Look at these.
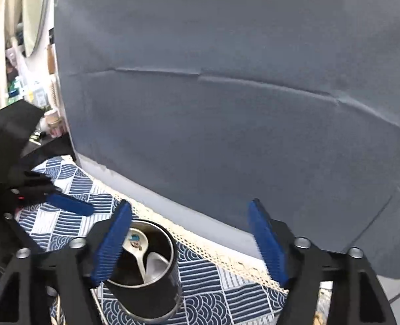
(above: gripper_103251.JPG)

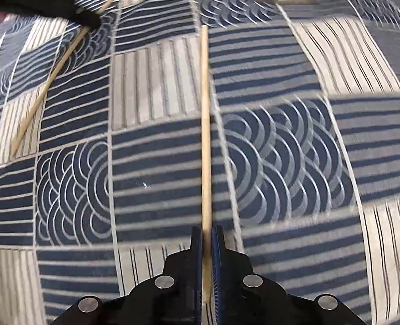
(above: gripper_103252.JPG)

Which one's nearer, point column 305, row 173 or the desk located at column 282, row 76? The nearer one is point column 305, row 173.
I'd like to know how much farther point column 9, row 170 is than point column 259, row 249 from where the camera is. My estimate is 4.6 cm.
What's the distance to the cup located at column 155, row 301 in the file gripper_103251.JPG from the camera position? Roughly 20.8 cm from the viewpoint.
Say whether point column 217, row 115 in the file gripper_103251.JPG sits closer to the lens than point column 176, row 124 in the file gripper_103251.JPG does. yep
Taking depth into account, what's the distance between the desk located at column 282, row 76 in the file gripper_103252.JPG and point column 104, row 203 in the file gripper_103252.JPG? Best guess: 13.5 cm.
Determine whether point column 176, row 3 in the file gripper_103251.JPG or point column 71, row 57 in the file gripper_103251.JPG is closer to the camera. Pretty sure it's point column 176, row 3 in the file gripper_103251.JPG.
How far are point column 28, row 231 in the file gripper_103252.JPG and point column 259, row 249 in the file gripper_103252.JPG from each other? Around 15.7 cm.
